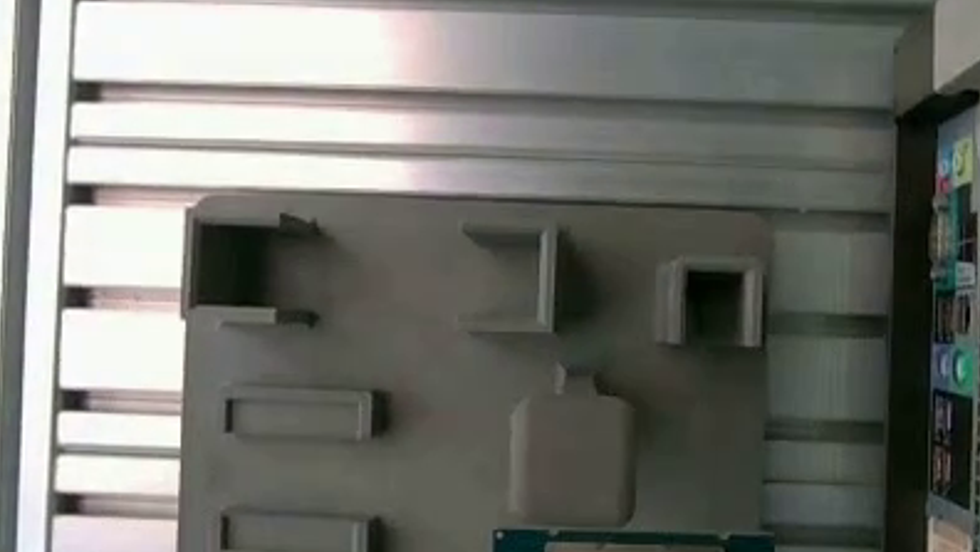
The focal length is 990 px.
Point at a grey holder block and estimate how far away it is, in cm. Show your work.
Pixel: (711, 293)
Edges: (657, 301), (763, 301)
Apparent size = 763 - 657 = 106 px
Actual size ≈ 3.5 cm
Distance from the camera = focal length × actual size / apparent size = 990 × 3.5 / 106 = 32.7 cm
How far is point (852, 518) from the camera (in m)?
0.37
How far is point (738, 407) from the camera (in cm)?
36.7
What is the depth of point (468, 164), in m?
0.38
